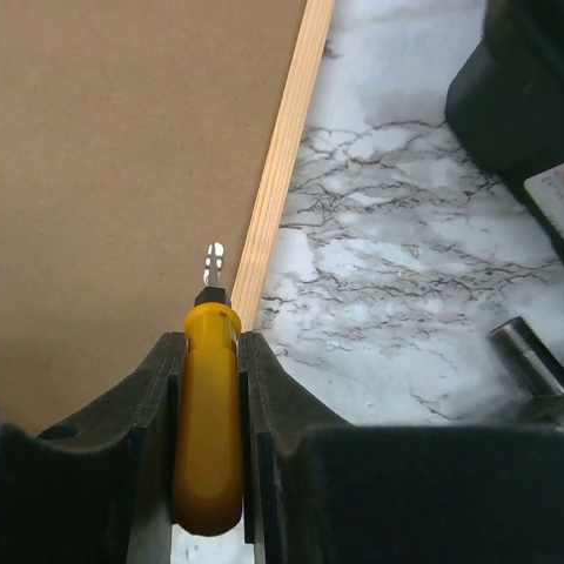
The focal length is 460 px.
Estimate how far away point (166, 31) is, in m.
0.256
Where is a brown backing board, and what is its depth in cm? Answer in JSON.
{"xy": [58, 155], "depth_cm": 25.6}
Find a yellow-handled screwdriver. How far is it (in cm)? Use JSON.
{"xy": [209, 481], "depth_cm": 9.2}
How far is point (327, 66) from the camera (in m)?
0.259
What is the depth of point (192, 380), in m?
0.118
